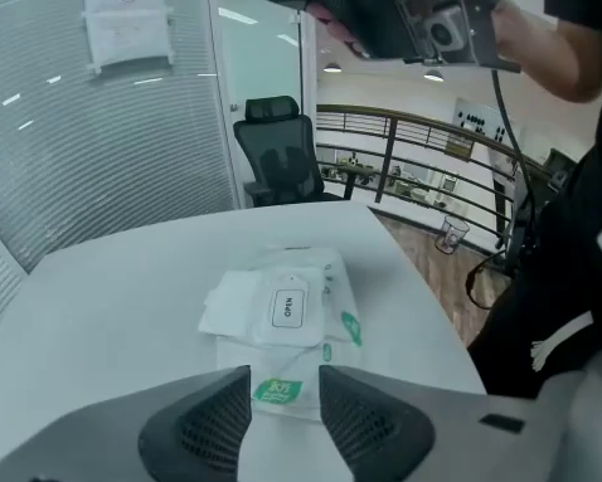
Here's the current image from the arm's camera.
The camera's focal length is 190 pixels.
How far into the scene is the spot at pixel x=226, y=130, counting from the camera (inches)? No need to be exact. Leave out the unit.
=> 38
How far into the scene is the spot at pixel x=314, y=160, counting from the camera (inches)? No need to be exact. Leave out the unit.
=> 44
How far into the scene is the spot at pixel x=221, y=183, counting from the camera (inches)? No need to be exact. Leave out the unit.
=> 42
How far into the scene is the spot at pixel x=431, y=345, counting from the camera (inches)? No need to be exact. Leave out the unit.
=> 7
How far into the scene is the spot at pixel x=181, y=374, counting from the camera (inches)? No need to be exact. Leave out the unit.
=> 6
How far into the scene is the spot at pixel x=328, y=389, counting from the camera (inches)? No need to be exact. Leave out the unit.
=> 3
